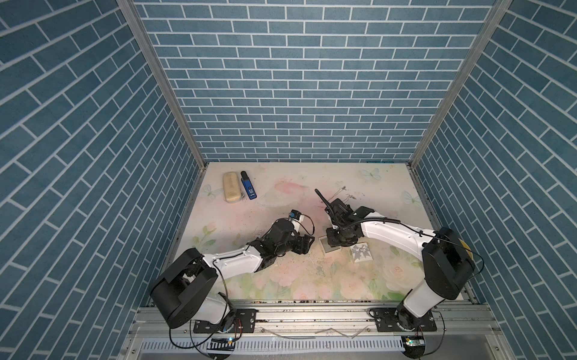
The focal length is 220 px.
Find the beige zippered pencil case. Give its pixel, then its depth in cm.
(232, 189), 107.6 cm
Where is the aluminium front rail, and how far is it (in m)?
(287, 329), 0.744 m
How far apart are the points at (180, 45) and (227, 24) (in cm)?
20.3
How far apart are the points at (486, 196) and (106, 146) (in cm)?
125.0
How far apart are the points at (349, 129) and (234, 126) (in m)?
0.57
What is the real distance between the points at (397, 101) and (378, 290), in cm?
79.7
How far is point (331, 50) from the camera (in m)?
0.82
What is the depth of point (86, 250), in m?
0.58
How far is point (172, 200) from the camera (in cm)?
98.3
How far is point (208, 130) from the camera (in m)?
1.11
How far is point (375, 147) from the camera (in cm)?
119.8
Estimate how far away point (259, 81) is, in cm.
91.7
